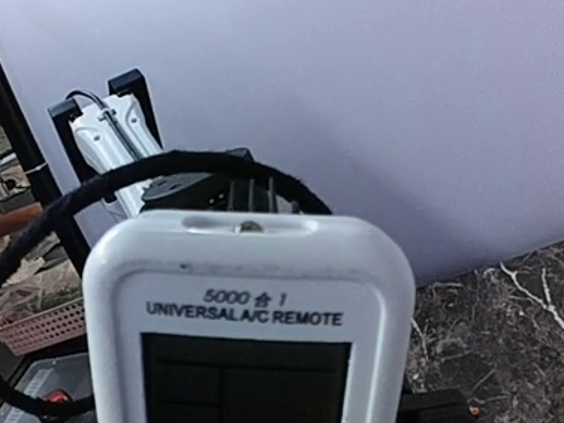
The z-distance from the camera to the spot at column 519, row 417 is 18.6 in.
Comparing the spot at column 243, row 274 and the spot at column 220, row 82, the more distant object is the spot at column 220, row 82.
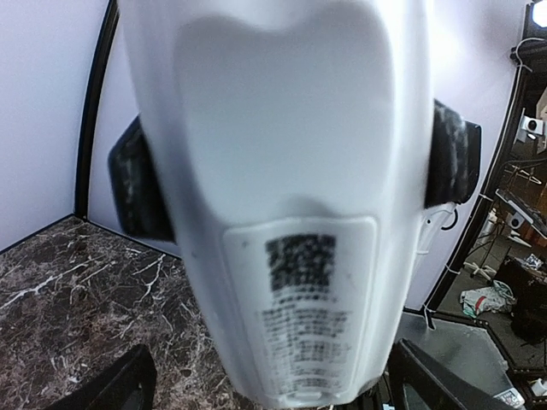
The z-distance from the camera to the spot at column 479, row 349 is 22.4 in.
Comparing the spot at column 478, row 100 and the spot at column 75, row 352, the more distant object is the spot at column 478, row 100.
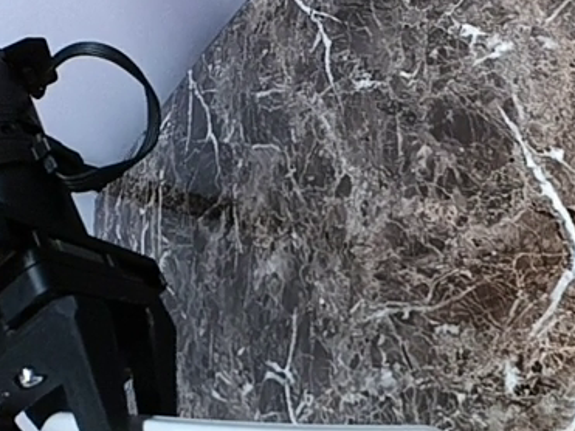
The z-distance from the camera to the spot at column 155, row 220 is 23.3 in.
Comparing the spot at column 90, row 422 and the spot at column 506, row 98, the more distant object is the spot at column 506, row 98.
